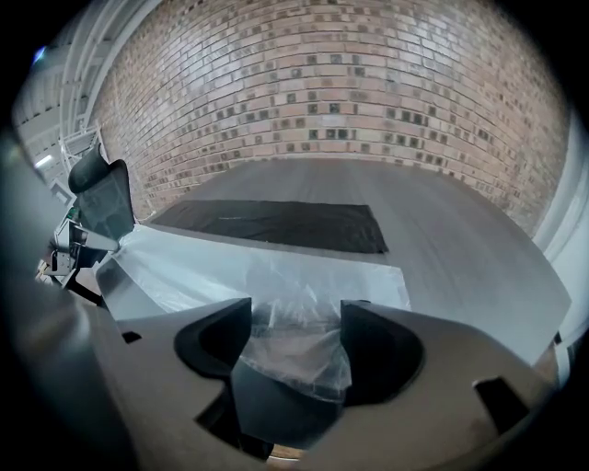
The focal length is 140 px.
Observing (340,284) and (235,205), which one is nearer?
(340,284)

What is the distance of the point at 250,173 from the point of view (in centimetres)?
44.9

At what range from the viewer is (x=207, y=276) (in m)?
0.134

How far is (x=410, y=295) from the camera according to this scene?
97mm

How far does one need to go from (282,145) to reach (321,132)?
0.201 m

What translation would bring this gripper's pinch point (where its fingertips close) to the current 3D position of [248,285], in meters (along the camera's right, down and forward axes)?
(-0.034, -0.004, 0.018)

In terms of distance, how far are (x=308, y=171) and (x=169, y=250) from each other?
1.309 feet

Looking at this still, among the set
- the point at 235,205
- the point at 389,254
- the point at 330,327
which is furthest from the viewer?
the point at 235,205

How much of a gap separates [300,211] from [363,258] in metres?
0.121

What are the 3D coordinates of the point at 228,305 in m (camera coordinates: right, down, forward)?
(-0.038, 0.043, 0.072)

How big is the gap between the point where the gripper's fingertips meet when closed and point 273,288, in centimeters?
1.8

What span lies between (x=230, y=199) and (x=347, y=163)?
459mm

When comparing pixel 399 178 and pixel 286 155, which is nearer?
pixel 399 178

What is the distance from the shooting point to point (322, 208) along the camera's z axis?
0.726ft

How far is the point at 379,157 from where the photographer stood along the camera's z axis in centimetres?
54.3

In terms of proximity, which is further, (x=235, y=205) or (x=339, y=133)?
(x=339, y=133)

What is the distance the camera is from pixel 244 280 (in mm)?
129

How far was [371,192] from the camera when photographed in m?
0.261

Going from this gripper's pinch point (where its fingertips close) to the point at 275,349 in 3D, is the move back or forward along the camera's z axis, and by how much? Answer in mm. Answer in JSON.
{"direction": "back", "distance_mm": 24}

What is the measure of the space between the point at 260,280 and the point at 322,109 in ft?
2.296

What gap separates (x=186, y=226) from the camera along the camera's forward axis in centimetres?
21.5

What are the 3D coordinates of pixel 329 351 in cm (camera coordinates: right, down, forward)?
(2.5, 8.3, 7.8)

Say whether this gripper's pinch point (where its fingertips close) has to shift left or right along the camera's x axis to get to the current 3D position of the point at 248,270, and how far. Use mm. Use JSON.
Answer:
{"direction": "left", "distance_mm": 38}

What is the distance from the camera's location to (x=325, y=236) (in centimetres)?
16.7

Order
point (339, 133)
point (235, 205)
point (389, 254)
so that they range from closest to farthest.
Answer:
point (389, 254) < point (235, 205) < point (339, 133)

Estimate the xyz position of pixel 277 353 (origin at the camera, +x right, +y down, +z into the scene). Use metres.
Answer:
(-0.011, 0.085, 0.080)

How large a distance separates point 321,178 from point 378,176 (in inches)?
7.19
